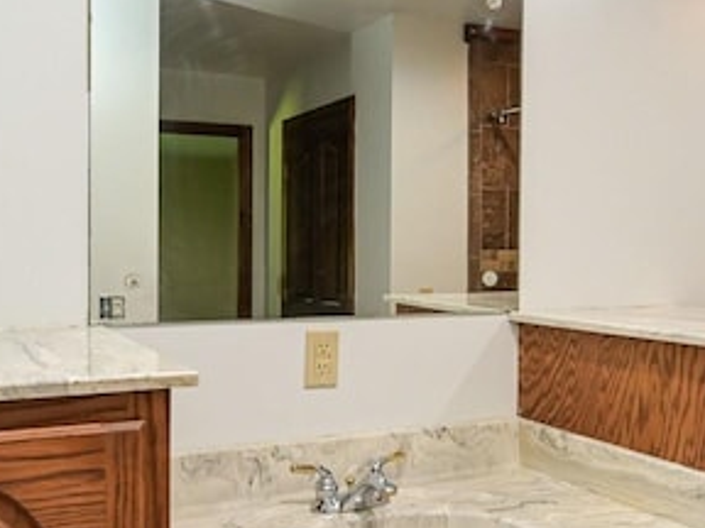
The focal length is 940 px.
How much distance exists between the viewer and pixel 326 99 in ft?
6.00

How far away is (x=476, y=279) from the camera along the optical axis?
76.5 inches

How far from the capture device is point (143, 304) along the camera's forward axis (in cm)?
166

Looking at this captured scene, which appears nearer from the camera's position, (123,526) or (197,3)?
(123,526)

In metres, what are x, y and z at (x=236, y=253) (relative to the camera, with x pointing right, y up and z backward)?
(-0.21, 0.02, -1.74)

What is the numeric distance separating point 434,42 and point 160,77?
57 centimetres

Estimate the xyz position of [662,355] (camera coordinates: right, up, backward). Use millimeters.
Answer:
(532, -157, -1564)

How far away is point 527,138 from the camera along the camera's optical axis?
6.55ft

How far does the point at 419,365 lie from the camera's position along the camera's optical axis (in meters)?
1.88

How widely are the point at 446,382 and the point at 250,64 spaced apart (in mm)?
726

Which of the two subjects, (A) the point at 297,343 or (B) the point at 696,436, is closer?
(B) the point at 696,436

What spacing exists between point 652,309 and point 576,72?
1.83 feet

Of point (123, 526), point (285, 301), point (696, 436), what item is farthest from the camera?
point (285, 301)

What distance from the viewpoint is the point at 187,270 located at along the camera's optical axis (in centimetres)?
170

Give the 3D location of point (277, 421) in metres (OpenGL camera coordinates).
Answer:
(-0.14, -0.30, -1.76)

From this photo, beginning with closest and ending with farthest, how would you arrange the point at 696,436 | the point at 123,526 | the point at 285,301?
1. the point at 123,526
2. the point at 696,436
3. the point at 285,301

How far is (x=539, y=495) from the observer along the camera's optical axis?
1.72 metres

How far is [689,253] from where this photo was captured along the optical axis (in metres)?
2.20

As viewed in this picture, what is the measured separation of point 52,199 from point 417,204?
0.69 metres

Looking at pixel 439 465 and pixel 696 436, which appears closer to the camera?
pixel 696 436

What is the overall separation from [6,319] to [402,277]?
73 centimetres

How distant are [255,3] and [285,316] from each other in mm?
577

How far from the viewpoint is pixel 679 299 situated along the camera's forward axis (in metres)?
2.19
